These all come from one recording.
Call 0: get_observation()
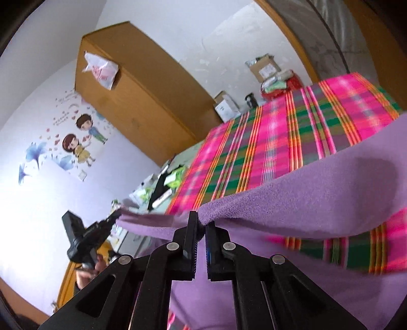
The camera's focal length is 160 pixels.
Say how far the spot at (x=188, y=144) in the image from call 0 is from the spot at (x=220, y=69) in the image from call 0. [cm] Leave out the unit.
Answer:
74.6
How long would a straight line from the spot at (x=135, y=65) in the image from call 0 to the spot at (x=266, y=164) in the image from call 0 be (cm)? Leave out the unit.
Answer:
121.1
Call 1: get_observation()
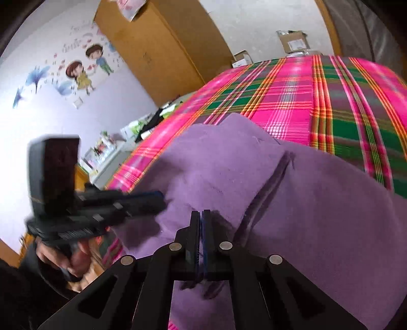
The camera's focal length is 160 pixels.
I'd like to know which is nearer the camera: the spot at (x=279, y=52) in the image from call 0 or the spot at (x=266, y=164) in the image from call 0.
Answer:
spot at (x=266, y=164) in the image from call 0
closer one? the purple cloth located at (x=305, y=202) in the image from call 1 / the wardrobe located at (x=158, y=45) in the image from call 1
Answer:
purple cloth
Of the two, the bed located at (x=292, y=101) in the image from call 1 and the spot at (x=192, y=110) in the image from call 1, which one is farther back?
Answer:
spot at (x=192, y=110) in the image from call 1
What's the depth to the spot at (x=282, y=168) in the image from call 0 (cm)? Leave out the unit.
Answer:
30.5
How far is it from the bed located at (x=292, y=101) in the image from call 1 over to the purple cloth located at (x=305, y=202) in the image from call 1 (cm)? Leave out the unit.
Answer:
19.8
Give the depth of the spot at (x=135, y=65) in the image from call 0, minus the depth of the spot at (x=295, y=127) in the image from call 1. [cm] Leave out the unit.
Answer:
74.8
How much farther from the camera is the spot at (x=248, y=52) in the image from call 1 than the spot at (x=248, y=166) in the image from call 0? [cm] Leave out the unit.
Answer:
67.0
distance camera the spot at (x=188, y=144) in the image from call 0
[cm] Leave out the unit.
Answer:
129.0
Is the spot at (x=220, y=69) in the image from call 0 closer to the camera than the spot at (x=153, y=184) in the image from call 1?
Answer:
nope
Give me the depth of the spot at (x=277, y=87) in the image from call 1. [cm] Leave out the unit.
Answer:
26.9
